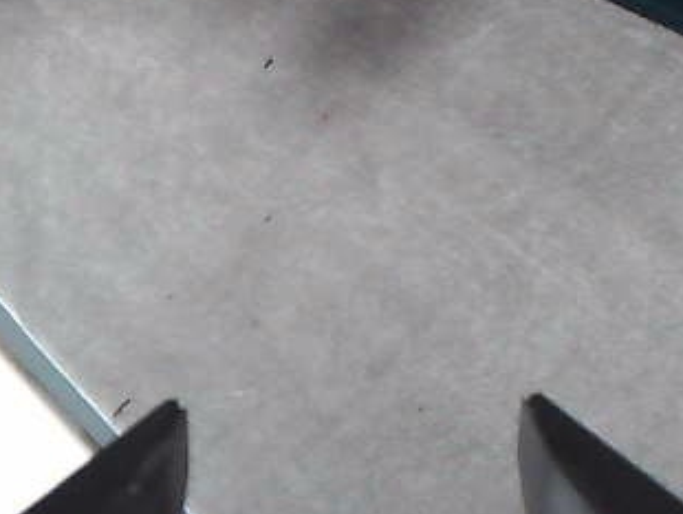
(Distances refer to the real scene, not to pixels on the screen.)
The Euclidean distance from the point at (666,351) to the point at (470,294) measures 7 centimetres.
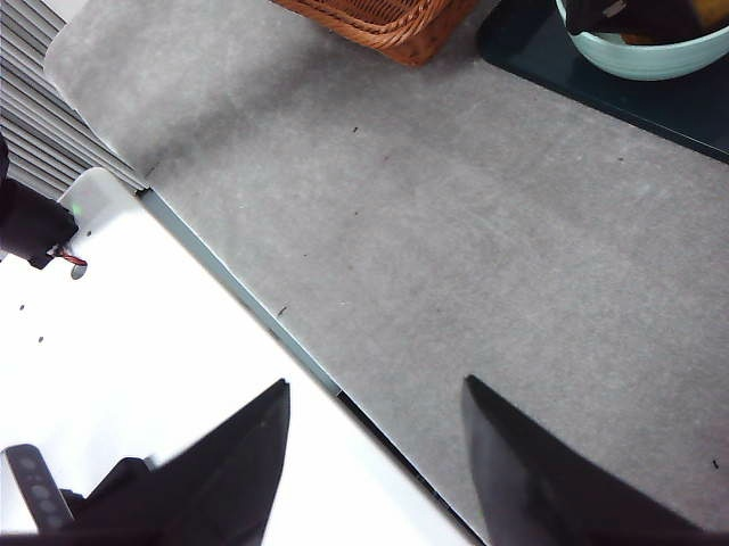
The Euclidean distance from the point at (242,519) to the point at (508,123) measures 33 centimetres.
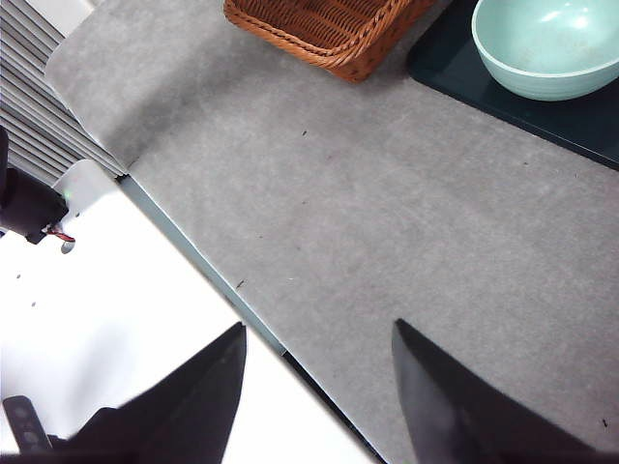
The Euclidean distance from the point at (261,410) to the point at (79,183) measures 36 centimetres.
